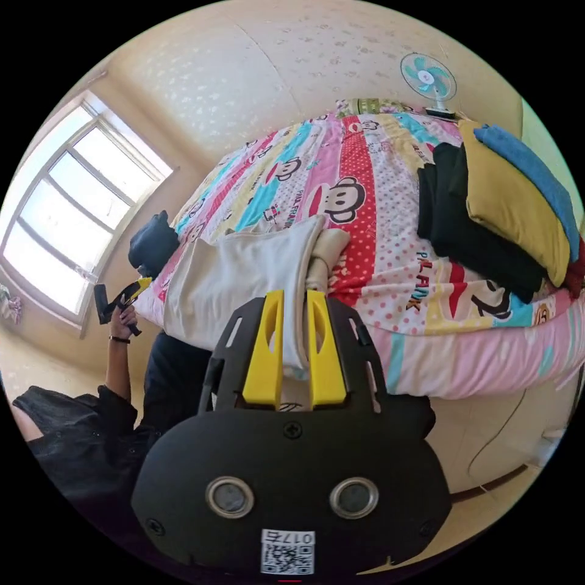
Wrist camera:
Operator: How far does the spot at x=393, y=339 lie from the point of view of this shot? Measure in centimetres. No need to be exact.
Robot: The spot at x=393, y=339 sits 22 cm from the camera.
Operator: Give the depth of the spot at x=222, y=155 relative to the camera. Measure in centimetres. No need to be exact.
Robot: Relative to the camera, the spot at x=222, y=155 sits at a depth of 135 cm.
Operator: I want to know how far the spot at x=269, y=382 is from the camera. Measure in centimetres. No need to be exact.
Robot: From the lens, the spot at x=269, y=382 is about 6 cm away.
Operator: What distance is the spot at x=436, y=205 from the camera at? Measure in centimetres. No need to be exact.
Robot: The picture puts the spot at x=436, y=205 at a depth of 23 cm.
Operator: Quick one: depth of the spot at x=387, y=241? Measure in centimetres. No need to be exact.
Robot: In camera coordinates, the spot at x=387, y=241 has a depth of 29 cm.
Operator: Order the spot at x=361, y=221 and the spot at x=358, y=272 by distance to the camera: which is closest?
Robot: In the depth comparison of the spot at x=361, y=221 and the spot at x=358, y=272, the closer one is the spot at x=358, y=272.
Operator: How far off is the spot at x=393, y=339 from the spot at x=358, y=272? Measure in centimetres. No need to be exact.
Robot: The distance separating the spot at x=358, y=272 and the spot at x=393, y=339 is roughly 13 cm.
